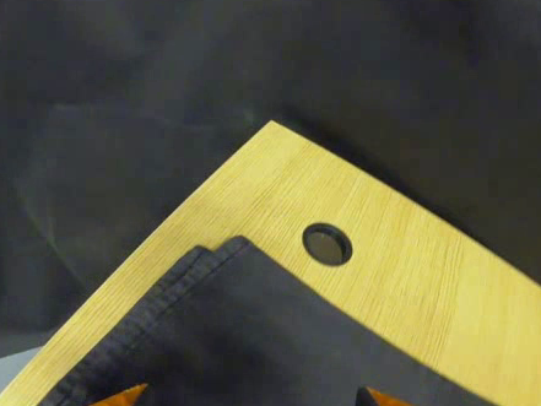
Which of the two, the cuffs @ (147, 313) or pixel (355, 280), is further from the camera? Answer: pixel (355, 280)
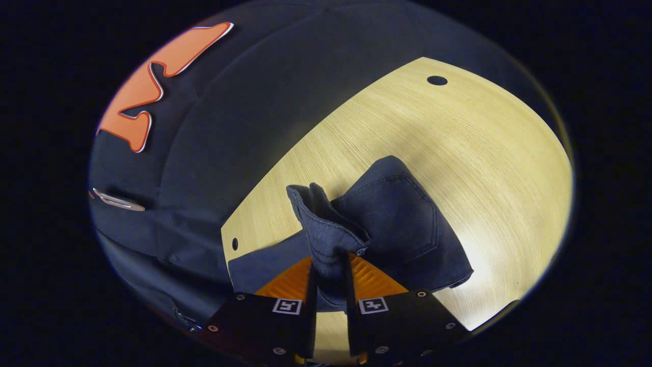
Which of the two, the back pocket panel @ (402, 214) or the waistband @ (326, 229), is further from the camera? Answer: back pocket panel
